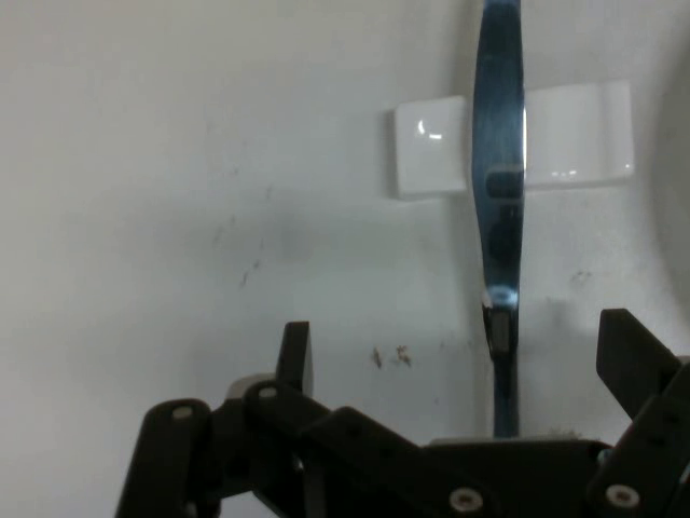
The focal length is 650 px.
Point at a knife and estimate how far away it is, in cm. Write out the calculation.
Pixel: (498, 215)
Edges: (477, 218), (523, 218)
Span in pixels = 523 - 477 = 46 px
True span ≈ 1.4 cm
Distance = focal length * true span / span in pixels = 650 * 1.4 / 46 = 19.8 cm
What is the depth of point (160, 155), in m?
0.252
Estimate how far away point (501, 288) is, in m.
0.213
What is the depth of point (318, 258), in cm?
23.7
